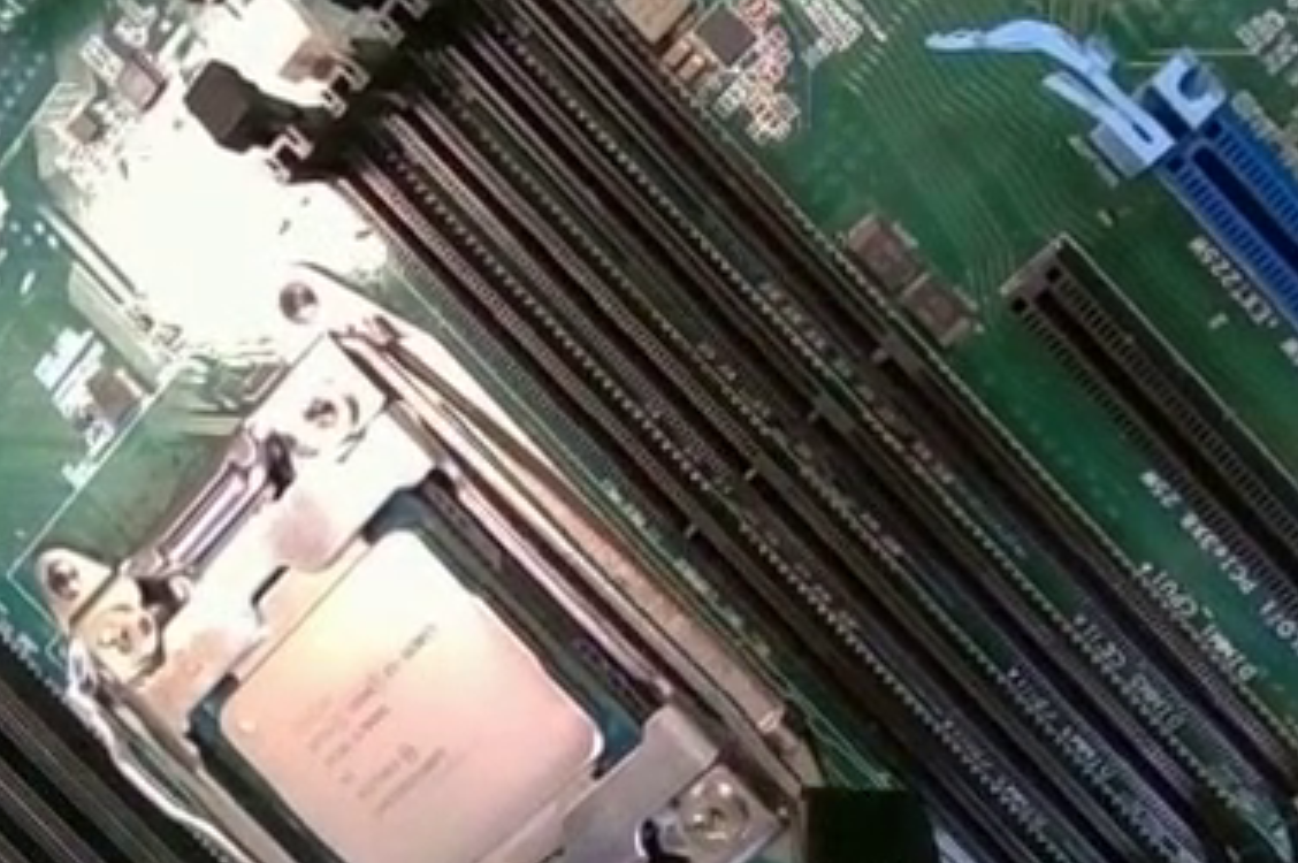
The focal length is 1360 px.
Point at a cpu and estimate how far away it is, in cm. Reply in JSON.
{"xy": [405, 709], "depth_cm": 17.2}
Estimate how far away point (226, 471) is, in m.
0.17
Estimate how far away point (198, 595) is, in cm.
17.7
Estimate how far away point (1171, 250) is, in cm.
14.5
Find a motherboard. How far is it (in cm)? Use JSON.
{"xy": [1092, 56], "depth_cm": 12.7}
